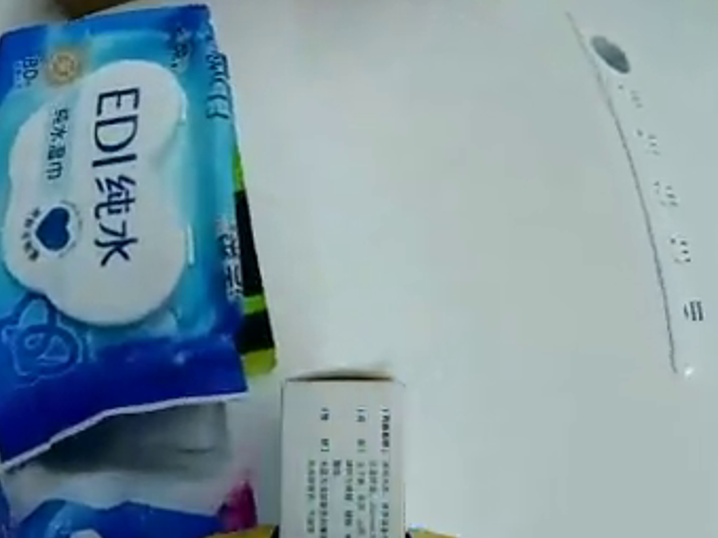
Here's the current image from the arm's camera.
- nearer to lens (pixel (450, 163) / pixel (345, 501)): pixel (345, 501)
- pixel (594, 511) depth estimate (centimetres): 19
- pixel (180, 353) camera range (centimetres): 13
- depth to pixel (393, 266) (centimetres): 19
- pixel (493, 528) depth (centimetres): 17
